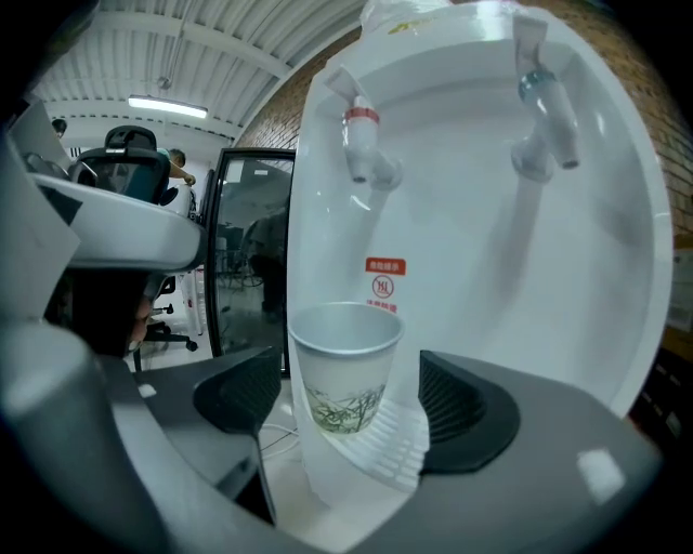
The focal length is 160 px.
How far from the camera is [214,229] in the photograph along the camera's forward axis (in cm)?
53.1

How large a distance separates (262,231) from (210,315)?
0.391 meters

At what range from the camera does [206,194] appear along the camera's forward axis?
2.931 ft

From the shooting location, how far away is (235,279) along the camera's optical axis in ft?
1.841

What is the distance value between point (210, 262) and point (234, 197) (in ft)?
0.907

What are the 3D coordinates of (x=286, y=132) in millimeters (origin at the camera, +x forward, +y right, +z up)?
(912, -433, 1001)

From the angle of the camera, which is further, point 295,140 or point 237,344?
point 295,140

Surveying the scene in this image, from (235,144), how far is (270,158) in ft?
8.343

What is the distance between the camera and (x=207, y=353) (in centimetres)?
67.7

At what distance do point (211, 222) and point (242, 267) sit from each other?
0.226 m

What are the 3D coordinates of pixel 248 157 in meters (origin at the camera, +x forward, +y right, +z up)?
(0.538, -0.413, 0.484)

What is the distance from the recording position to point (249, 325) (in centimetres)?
58.1

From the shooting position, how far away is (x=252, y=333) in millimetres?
586

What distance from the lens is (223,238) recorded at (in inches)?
21.46

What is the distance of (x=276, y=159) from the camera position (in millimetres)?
570

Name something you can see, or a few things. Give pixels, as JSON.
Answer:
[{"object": "cup", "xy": [344, 364]}, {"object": "tap", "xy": [363, 144]}, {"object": "drip tray", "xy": [389, 453]}]

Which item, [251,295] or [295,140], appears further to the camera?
[295,140]

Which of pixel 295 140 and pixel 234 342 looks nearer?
pixel 234 342
